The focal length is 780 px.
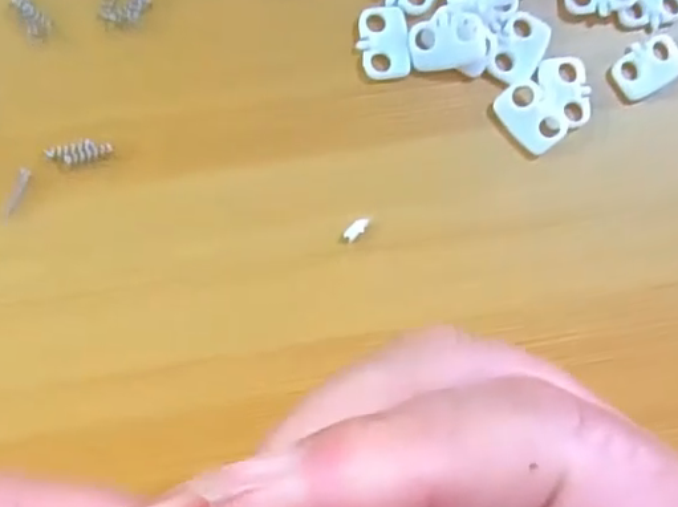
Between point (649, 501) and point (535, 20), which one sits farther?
point (535, 20)

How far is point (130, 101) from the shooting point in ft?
0.62

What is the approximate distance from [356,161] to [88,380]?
82mm

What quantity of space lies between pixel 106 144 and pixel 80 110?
0.035 feet

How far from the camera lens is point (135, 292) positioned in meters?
0.18

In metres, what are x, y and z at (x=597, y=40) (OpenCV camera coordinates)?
(0.067, -0.055, 0.201)

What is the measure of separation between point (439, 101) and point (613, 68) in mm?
46

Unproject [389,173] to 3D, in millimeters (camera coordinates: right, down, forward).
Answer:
(13, -20, 193)

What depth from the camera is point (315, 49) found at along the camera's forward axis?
195 mm

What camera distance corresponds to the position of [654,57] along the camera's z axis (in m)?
0.20

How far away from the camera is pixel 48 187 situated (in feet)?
0.61

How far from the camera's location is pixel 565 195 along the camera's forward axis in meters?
0.20

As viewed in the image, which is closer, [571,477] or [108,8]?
[571,477]

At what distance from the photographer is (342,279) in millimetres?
189

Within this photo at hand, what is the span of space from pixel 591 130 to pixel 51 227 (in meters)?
0.14

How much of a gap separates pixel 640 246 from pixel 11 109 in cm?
16.1

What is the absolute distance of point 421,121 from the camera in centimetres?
19.5

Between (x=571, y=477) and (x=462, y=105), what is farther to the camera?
(x=462, y=105)

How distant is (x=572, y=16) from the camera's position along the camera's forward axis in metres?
0.20

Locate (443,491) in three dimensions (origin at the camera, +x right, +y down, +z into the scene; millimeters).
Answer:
(12, 27, 89)

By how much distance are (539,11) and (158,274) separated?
0.386 ft
